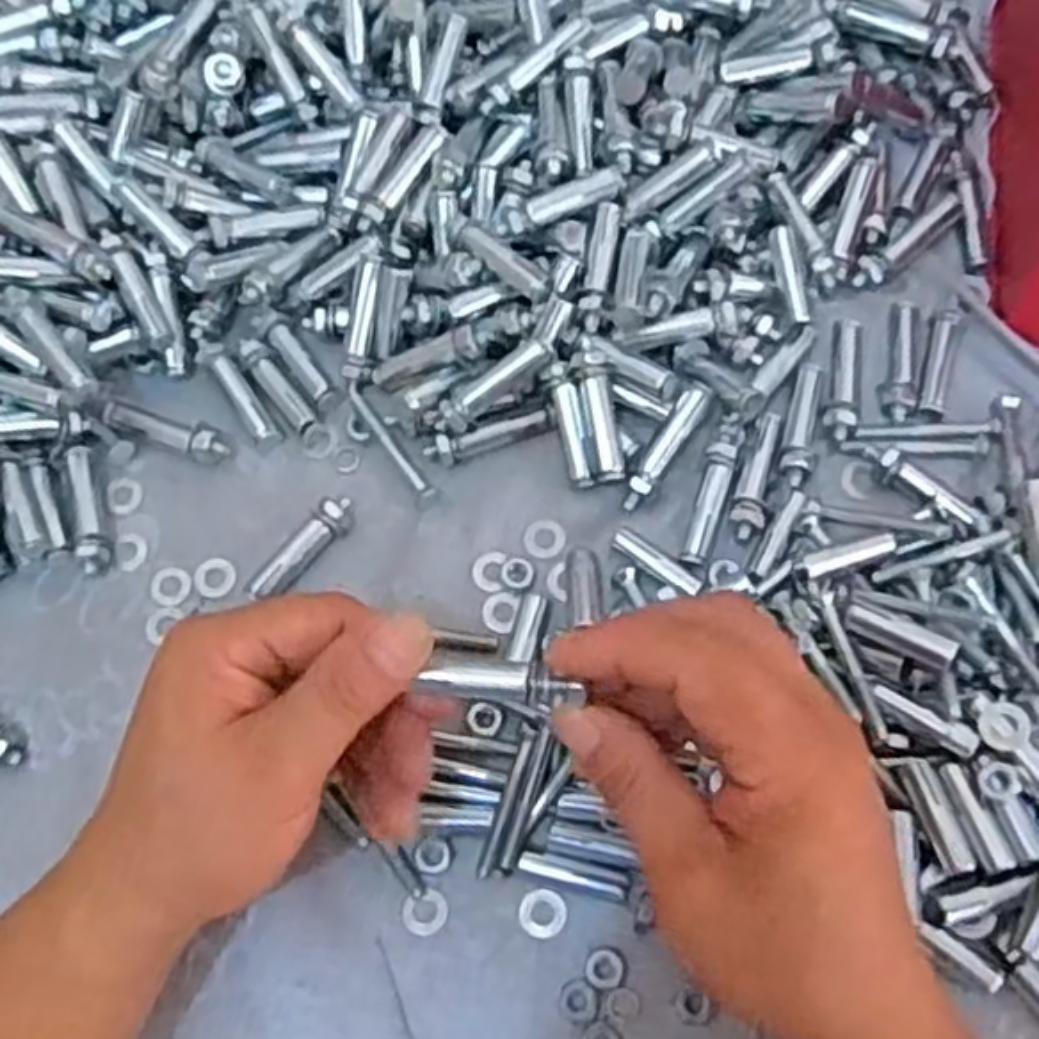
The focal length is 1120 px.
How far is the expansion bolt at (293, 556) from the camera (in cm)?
44.2
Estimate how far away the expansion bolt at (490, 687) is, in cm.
33.5
